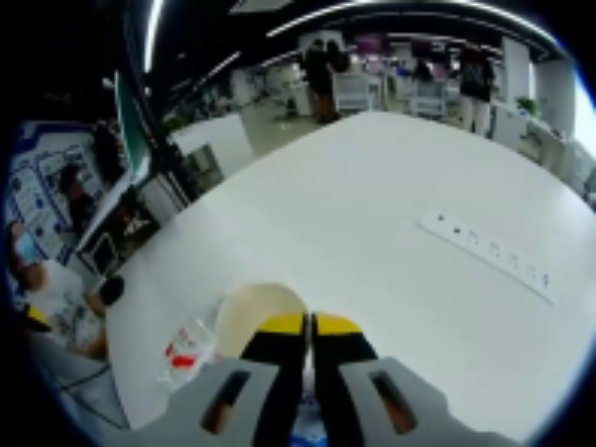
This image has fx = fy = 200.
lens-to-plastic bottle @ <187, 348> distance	5.4 inches
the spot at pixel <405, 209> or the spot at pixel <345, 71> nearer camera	the spot at pixel <405, 209>
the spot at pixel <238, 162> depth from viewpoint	74.9 inches
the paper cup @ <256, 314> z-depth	5.0 inches
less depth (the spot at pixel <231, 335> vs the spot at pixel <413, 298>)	the spot at pixel <231, 335>
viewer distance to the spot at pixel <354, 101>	86.0 inches
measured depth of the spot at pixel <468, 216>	9.6 inches
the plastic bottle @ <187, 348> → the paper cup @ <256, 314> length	3.8 inches
